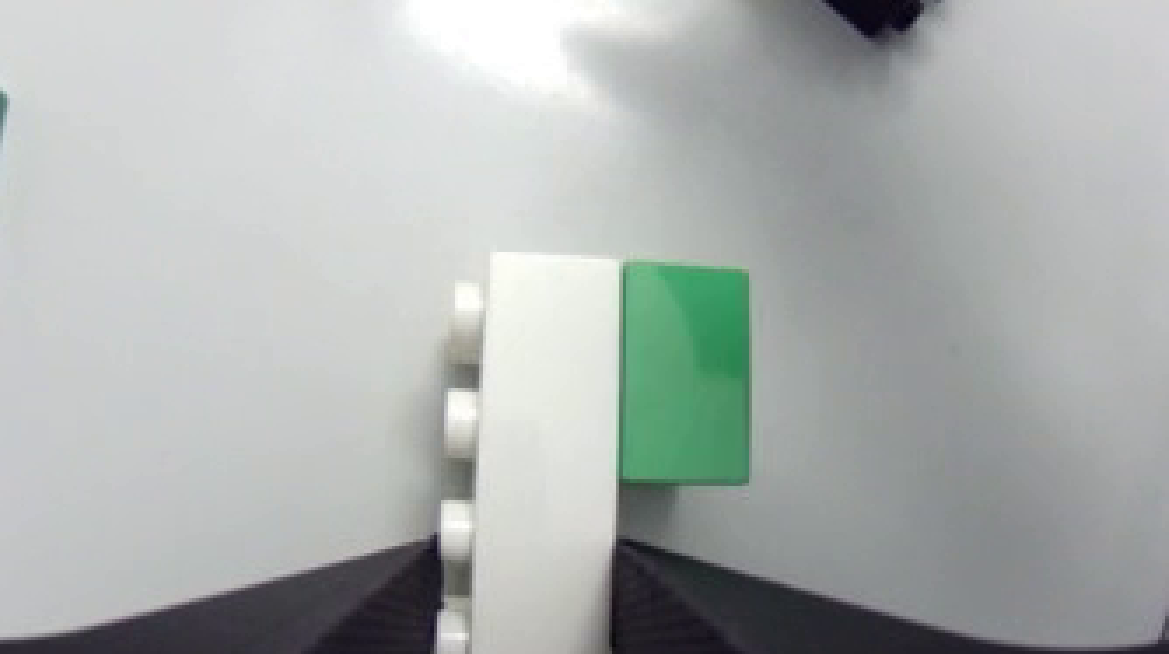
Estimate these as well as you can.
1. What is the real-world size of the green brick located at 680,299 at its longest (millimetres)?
Approx. 33 millimetres.
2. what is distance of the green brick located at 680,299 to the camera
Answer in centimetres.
Approx. 12.3 centimetres.
